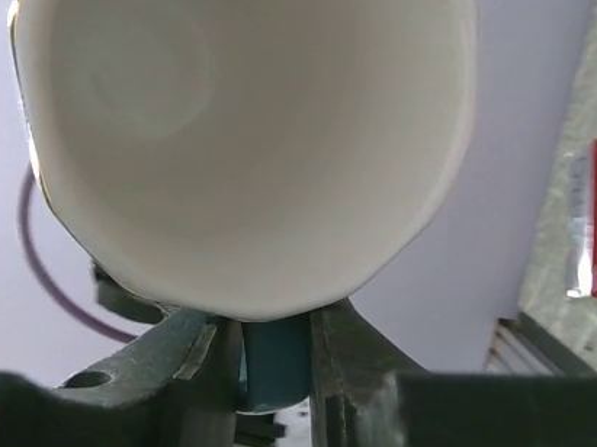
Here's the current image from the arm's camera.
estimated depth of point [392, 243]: 4.3 inches
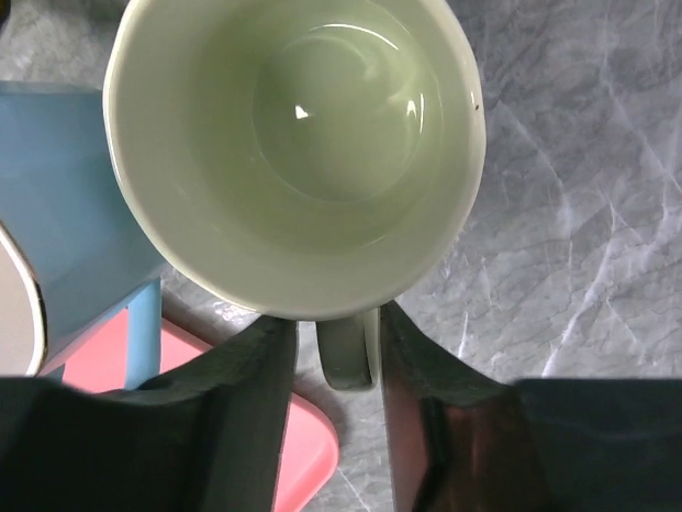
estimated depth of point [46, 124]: 4.4 inches
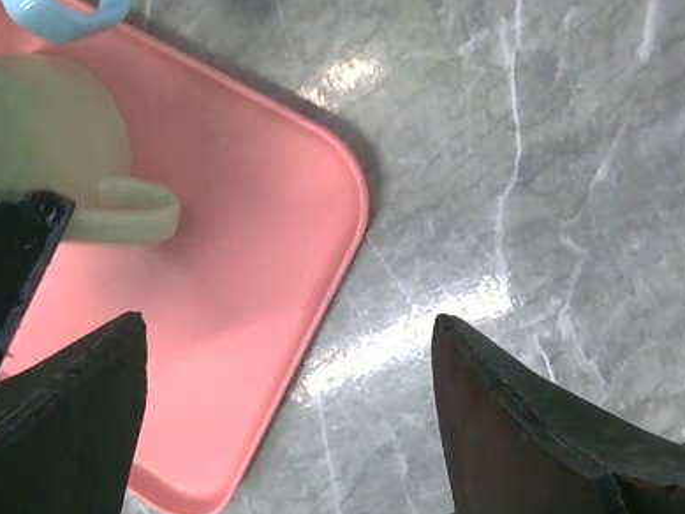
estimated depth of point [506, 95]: 10.2 inches
